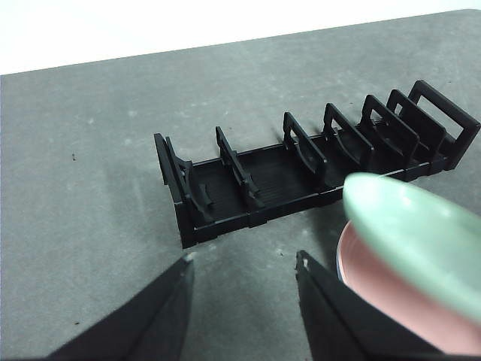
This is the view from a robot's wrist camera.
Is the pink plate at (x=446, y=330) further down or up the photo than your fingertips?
down
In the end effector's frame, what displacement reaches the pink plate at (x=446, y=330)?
193 mm right, 180 mm down, 154 mm forward
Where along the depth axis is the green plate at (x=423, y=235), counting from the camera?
349 mm
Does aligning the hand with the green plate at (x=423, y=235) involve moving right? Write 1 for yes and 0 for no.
1
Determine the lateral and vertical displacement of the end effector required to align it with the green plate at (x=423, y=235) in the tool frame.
179 mm right, 103 mm down
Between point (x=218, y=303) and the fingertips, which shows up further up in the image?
the fingertips
